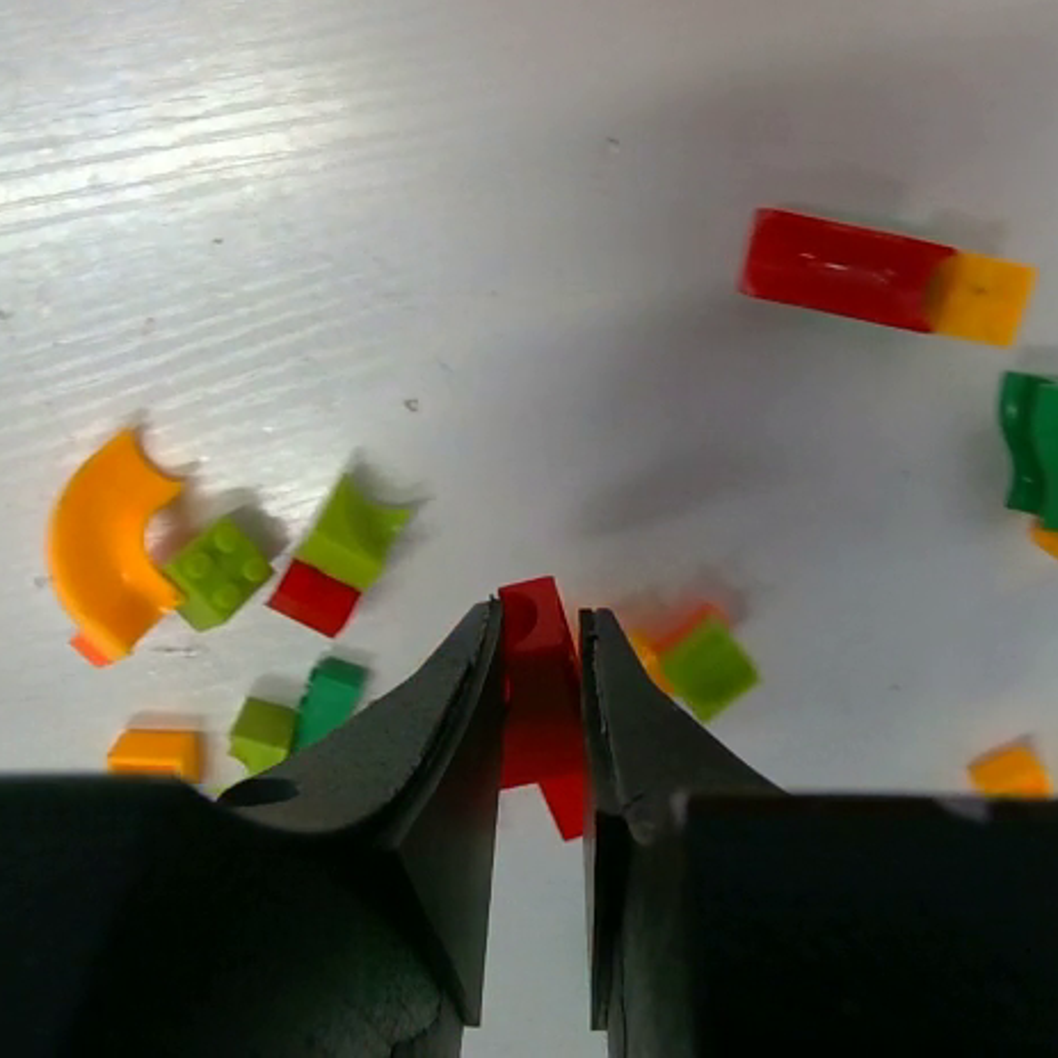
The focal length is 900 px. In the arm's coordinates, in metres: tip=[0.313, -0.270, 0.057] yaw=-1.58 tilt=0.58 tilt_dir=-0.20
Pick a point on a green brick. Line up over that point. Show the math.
Green brick: at (220, 567)
Going straight down, the gripper lands at: (544, 621)
Offset right in the picture ≈ -0.062 m
Offset up in the picture ≈ -0.003 m
Picture right, in the arm's axes = (cos(yaw), sin(yaw)) = (cos(-1.58), sin(-1.58)) = (-0.009, -1.000)
Picture up, in the arm's axes = (-sin(yaw), cos(yaw)) = (1.000, -0.009)
Move = offset right × picture right + offset up × picture up = -0.062 × (-0.009, -1.000) + (-0.003) × (1.000, -0.009) = (-0.002, 0.062) m
New position = tip + move = (0.313, -0.270) + (-0.002, 0.062) = (0.311, -0.208) m
Distance to move = √((-0.002)² + 0.062²) = 0.062 m
Lined up before moving (within 0.02 m)? 0.062 ≥ 0.02, so no
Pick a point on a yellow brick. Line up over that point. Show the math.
Yellow brick: at (981, 293)
Going straight down, the gripper lands at: (544, 621)
Offset right in the picture ≈ 0.086 m
Offset up in the picture ≈ 0.051 m
Picture right, in the arm's axes = (cos(yaw), sin(yaw)) = (cos(-1.58), sin(-1.58)) = (-0.009, -1.000)
Picture up, in the arm's axes = (-sin(yaw), cos(yaw)) = (1.000, -0.009)
Move = offset right × picture right + offset up × picture up = 0.086 × (-0.009, -1.000) + 0.051 × (1.000, -0.009) = (0.050, -0.086) m
New position = tip + move = (0.313, -0.270) + (0.050, -0.086) = (0.363, -0.356) m
Distance to move = √(0.050² + (-0.086)²) = 0.099 m
Lined up before moving (within 0.02 m)? 0.099 ≥ 0.02, so no
